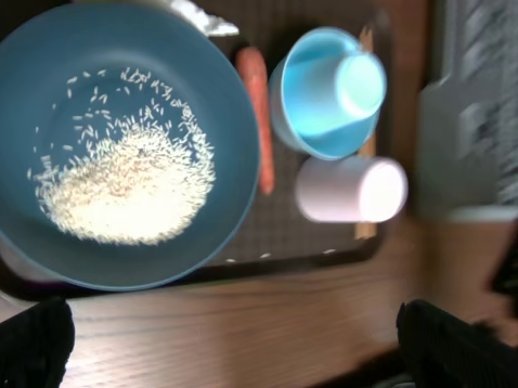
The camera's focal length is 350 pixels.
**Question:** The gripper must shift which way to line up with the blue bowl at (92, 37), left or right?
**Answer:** Left

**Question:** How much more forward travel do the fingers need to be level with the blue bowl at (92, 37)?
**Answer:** 21.3 cm

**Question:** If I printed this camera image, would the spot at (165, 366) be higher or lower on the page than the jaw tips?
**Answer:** Lower

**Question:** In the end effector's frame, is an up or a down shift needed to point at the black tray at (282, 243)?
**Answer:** Down

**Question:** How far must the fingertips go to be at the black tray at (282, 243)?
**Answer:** 28.3 cm

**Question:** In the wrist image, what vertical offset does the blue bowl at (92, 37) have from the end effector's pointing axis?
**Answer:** Up: 6.2 cm

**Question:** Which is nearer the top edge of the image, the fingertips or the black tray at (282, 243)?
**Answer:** The black tray at (282, 243)

